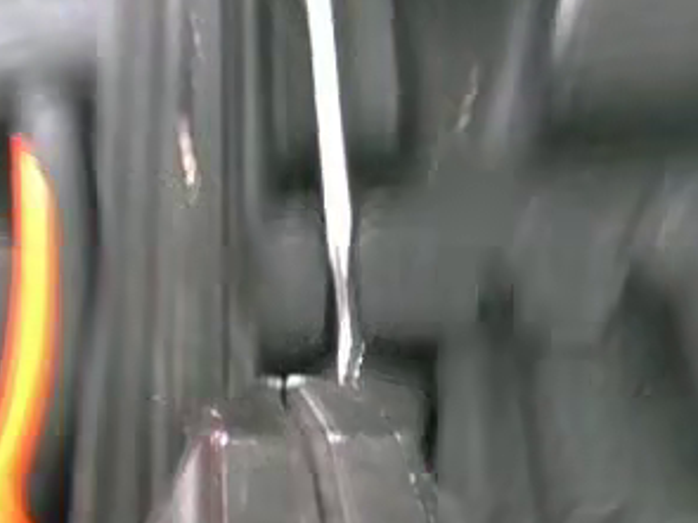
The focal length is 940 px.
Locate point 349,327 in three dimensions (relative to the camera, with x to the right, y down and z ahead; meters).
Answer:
(0.000, 0.010, 0.147)

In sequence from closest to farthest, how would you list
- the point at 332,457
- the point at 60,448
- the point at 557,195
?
the point at 332,457 → the point at 60,448 → the point at 557,195

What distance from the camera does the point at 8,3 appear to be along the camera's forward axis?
18.4 centimetres

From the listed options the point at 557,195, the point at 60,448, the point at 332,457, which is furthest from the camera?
the point at 557,195

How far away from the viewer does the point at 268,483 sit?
0.07 metres

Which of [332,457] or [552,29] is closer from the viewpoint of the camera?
[332,457]

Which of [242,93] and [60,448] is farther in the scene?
[242,93]

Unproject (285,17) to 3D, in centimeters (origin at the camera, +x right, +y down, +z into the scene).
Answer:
(-1.3, -4.6, 18.3)

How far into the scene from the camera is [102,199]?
0.502ft

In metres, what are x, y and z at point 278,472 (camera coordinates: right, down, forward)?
(-0.006, 0.016, 0.072)

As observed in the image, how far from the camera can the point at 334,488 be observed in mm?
70

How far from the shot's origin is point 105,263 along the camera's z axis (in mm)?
147

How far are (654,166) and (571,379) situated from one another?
0.151 ft

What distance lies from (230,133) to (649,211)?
68 millimetres

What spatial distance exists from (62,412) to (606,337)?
0.267 ft

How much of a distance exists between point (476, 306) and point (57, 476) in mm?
68

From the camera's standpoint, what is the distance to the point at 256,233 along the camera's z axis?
155 mm

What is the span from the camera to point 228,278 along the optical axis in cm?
14.6

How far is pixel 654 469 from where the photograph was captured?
13.6cm

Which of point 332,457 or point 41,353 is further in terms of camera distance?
point 41,353

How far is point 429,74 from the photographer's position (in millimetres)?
171

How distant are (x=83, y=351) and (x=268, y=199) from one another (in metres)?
0.04

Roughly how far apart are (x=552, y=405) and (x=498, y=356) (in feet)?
0.04
